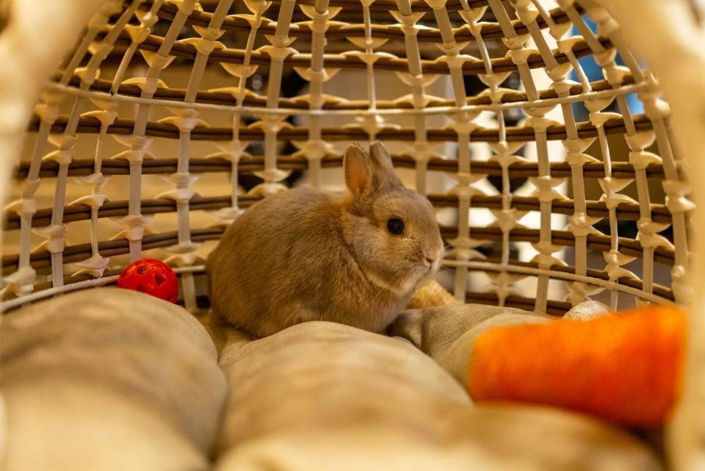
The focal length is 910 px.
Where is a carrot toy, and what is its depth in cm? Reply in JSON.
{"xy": [587, 364], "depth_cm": 50.8}
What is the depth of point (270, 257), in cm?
75.1
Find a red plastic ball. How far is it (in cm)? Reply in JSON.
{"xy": [150, 279], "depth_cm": 75.6}
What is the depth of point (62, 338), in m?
0.546
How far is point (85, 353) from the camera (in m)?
0.533
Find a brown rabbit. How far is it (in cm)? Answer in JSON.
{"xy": [327, 252], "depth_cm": 75.1}
